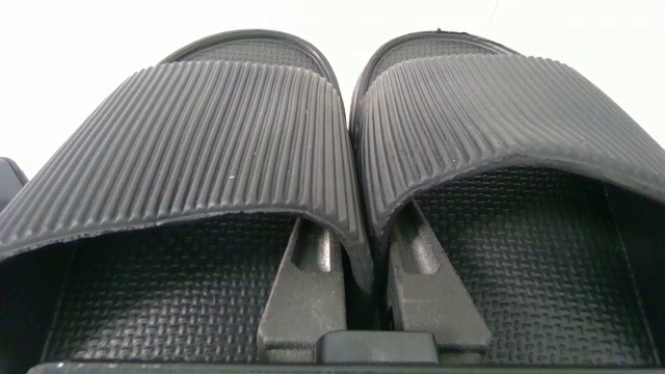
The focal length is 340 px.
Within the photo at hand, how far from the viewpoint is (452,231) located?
0.105m

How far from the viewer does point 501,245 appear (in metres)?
0.110

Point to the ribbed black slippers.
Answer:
[239,135]

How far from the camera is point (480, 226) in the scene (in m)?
0.107

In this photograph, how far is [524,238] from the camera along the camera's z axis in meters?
0.109

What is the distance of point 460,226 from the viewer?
0.107 metres

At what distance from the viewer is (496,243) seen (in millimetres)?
110
